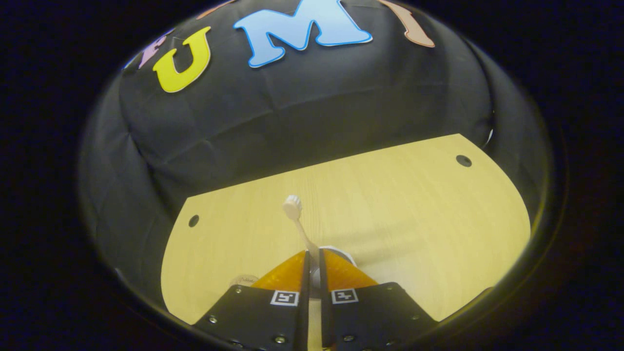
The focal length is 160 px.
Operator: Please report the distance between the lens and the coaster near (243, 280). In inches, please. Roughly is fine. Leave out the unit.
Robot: 9
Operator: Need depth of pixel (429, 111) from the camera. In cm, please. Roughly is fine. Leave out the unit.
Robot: 33
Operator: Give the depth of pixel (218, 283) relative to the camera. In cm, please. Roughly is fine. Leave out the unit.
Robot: 21
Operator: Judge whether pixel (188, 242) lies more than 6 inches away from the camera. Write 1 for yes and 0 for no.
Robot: 1
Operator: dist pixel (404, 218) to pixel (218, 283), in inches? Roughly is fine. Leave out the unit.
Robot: 14
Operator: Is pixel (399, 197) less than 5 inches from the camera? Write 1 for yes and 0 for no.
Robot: 0
